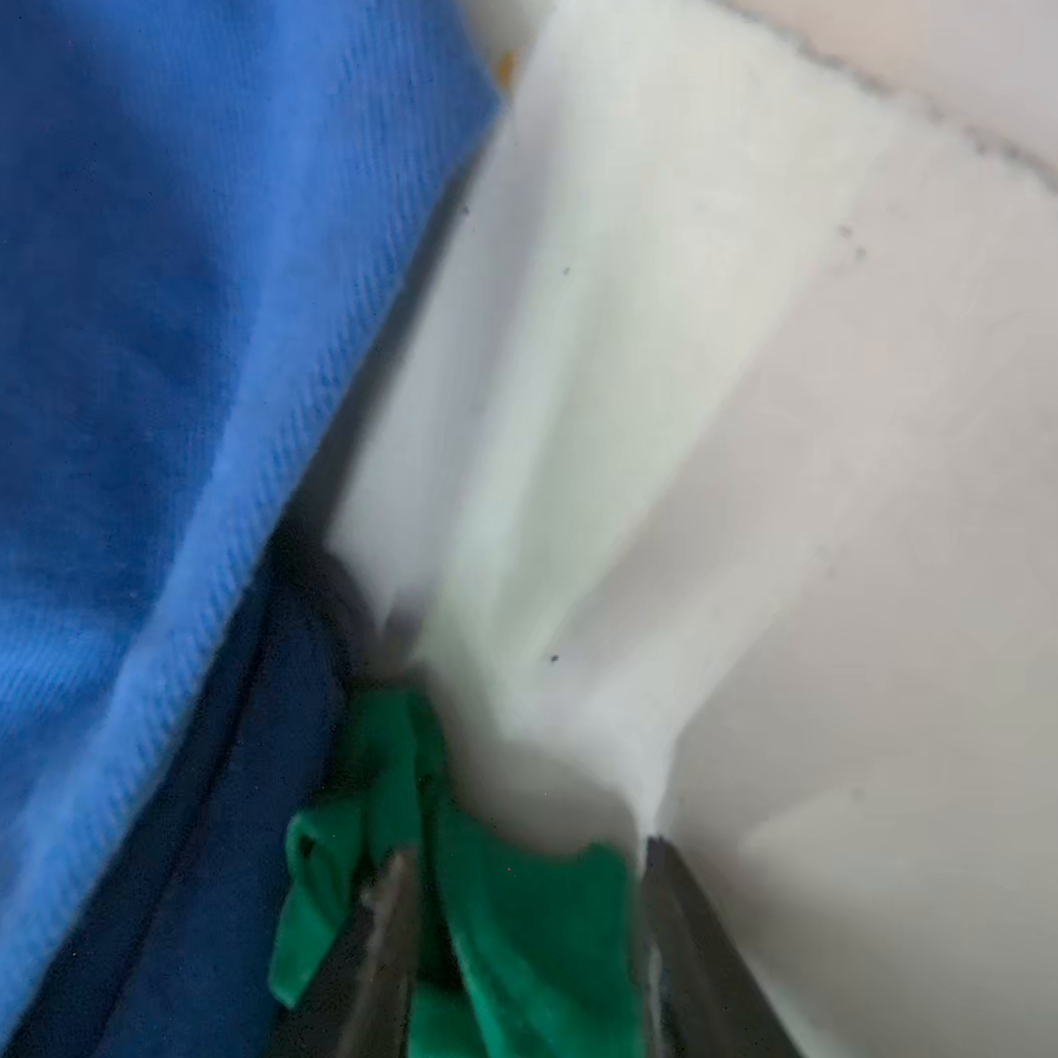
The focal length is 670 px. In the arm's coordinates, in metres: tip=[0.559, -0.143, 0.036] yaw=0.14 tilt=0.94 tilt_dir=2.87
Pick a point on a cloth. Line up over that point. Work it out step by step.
Cloth: pixel (521, 992)
Where the gripper would land: (630, 811)
Gap right in the picture ≈ -0.004 m
Gap up in the picture ≈ -0.022 m
Picture right, in the arm's axes = (cos(yaw), sin(yaw)) = (cos(0.14), sin(0.14)) = (0.990, 0.140)
Picture up, in the arm's axes = (-sin(yaw), cos(yaw)) = (-0.140, 0.990)
Move = gap right * picture right + gap up * picture up = -0.004 * (0.990, 0.140) + (-0.022) * (-0.140, 0.990) = (-0.001, -0.022) m
New position = tip + move = (0.559, -0.143) + (-0.001, -0.022) = (0.558, -0.165) m
Length of the move = sqrt((-0.001)^2 + (-0.022)^2) = 0.022 m
Lined up to begin with (within 0.02 m)? 0.022 >= 0.02, so no
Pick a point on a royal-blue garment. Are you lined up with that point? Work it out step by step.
Royal-blue garment: pixel (55, 263)
Where the gripper would land: (630, 811)
Gap right in the picture ≈ -0.061 m
Gap up in the picture ≈ 0.081 m
Picture right, in the arm's axes = (cos(yaw), sin(yaw)) = (cos(0.14), sin(0.14)) = (0.990, 0.140)
Picture up, in the arm's axes = (-sin(yaw), cos(yaw)) = (-0.140, 0.990)
Move = gap right * picture right + gap up * picture up = -0.061 * (0.990, 0.140) + 0.081 * (-0.140, 0.990) = (-0.072, 0.072) m
New position = tip + move = (0.559, -0.143) + (-0.072, 0.072) = (0.487, -0.071) m
Length of the move = sqrt((-0.072)^2 + 0.072^2) = 0.102 m
Lined up (within 0.02 m)? 0.102 >= 0.02, so no
